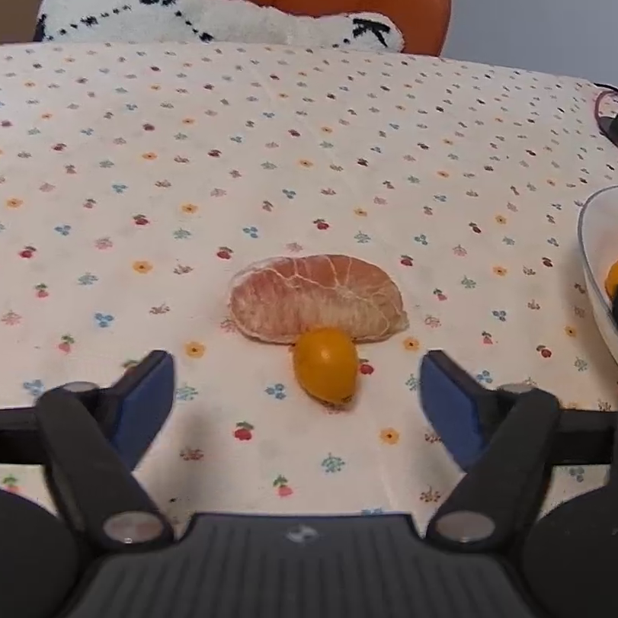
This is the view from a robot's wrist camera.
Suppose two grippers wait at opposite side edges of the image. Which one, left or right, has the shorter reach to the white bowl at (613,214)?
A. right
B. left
A
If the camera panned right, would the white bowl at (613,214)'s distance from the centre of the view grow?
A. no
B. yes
A
